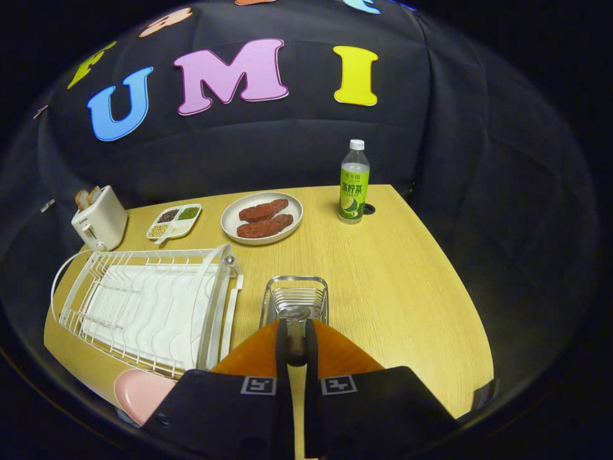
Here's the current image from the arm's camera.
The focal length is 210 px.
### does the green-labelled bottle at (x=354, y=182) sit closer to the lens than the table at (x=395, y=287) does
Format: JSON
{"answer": false}

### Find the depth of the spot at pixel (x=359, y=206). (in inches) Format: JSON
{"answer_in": 17.3}

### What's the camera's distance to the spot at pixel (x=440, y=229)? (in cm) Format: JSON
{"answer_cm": 77.8}

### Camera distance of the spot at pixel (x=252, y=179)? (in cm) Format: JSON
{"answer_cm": 69.0}

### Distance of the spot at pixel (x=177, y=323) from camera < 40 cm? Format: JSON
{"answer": true}

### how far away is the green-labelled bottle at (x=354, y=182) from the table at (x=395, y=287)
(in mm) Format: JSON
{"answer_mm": 242}

